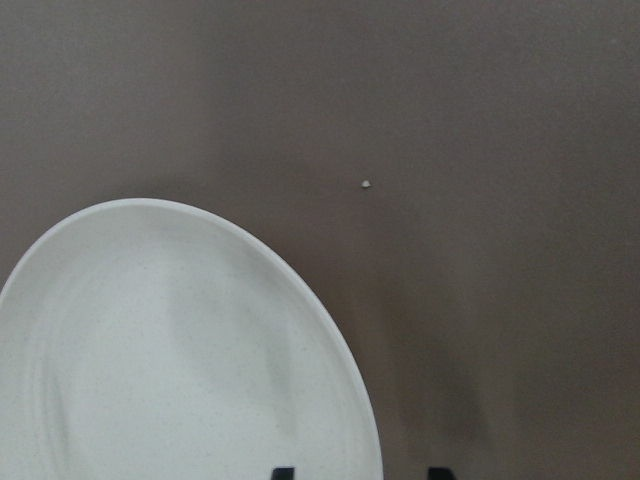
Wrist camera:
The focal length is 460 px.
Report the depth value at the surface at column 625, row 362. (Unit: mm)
Approximately 147 mm.
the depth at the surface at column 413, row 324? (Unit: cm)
Approximately 17.1 cm.
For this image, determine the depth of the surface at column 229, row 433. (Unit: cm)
Approximately 19.7 cm.
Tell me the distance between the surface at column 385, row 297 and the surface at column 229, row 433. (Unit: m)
Approximately 0.091 m.
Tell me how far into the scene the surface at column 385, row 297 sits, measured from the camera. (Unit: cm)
Approximately 17.4 cm.
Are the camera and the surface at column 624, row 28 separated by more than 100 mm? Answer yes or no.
Yes.
